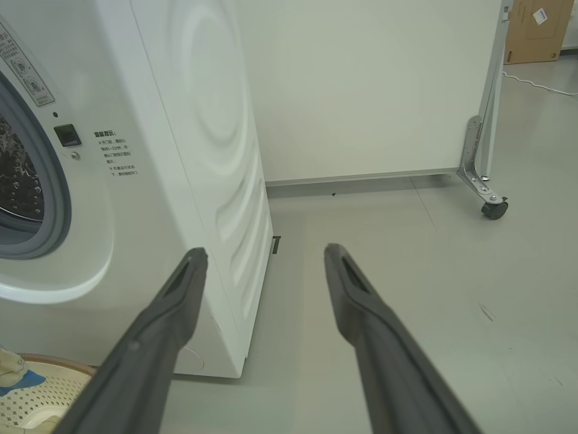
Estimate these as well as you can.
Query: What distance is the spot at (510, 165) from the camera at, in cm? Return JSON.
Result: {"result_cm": 108.2}
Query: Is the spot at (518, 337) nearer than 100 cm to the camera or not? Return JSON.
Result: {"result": true}
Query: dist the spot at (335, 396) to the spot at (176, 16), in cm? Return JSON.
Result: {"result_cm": 60.0}
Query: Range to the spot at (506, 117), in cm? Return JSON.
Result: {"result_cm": 141.9}
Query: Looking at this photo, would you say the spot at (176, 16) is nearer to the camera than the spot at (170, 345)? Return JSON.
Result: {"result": false}
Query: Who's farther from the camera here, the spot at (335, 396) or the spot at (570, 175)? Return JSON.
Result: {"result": "spot at (570, 175)"}
